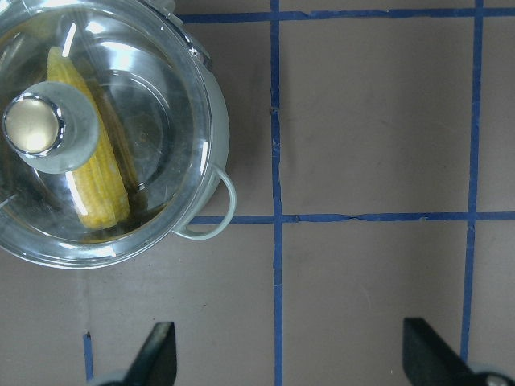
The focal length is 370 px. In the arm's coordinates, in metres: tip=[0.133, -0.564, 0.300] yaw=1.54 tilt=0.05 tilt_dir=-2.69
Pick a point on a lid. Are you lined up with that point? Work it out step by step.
Lid: at (106, 116)
Where the gripper would land: (275, 227)
Offset right in the image ≈ -0.183 m
Offset up in the image ≈ 0.131 m
Image right, in the arm's axes = (cos(yaw), sin(yaw)) = (cos(1.54), sin(1.54)) = (0.031, 1.000)
Image up, in the arm's axes = (-sin(yaw), cos(yaw)) = (-1.000, 0.031)
Move = offset right × image right + offset up × image up = -0.183 × (0.031, 1.000) + 0.131 × (-1.000, 0.031) = (-0.137, -0.179) m
Goal = tip + move = (0.133, -0.564) + (-0.137, -0.179) = (-0.004, -0.743) m
Length of the move = √((-0.137)² + (-0.179)²) = 0.225 m
Lined up (within 0.02 m)? 0.225 ≥ 0.02, so no
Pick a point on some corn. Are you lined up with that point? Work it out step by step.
Corn: at (97, 188)
Where the gripper would land: (275, 227)
Offset right in the image ≈ -0.169 m
Offset up in the image ≈ 0.055 m
Image right, in the arm's axes = (cos(yaw), sin(yaw)) = (cos(1.54), sin(1.54)) = (0.031, 1.000)
Image up, in the arm's axes = (-sin(yaw), cos(yaw)) = (-1.000, 0.031)
Move = offset right × image right + offset up × image up = -0.169 × (0.031, 1.000) + 0.055 × (-1.000, 0.031) = (-0.060, -0.167) m
Goal = tip + move = (0.133, -0.564) + (-0.060, -0.167) = (0.073, -0.731) m
Length of the move = √((-0.060)² + (-0.167)²) = 0.177 m
Lined up (within 0.02 m)? 0.177 ≥ 0.02, so no
